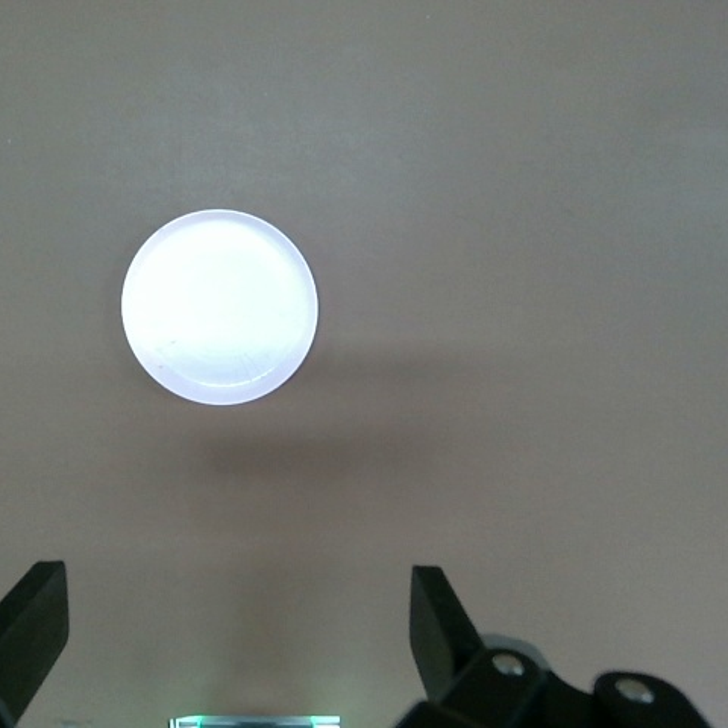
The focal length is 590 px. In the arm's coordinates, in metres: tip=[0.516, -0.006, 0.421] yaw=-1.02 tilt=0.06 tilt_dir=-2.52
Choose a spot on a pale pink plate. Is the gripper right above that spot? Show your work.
Pale pink plate: pixel (220, 308)
Where the gripper would land: (265, 354)
Gap right in the picture ≈ -0.043 m
Gap up in the picture ≈ 0.044 m
Picture right, in the arm's axes = (cos(yaw), sin(yaw)) = (cos(-1.02), sin(-1.02)) = (0.523, -0.852)
Picture up, in the arm's axes = (-sin(yaw), cos(yaw)) = (0.852, 0.523)
Move = gap right × picture right + gap up × picture up = -0.043 × (0.523, -0.852) + 0.044 × (0.852, 0.523) = (0.015, 0.060) m
Goal = tip + move = (0.516, -0.006) + (0.015, 0.060) = (0.531, 0.054) m
Length of the move = √(0.015² + 0.060²) = 0.062 m
Lined up (within 0.02 m)? 0.062 ≥ 0.02, so no
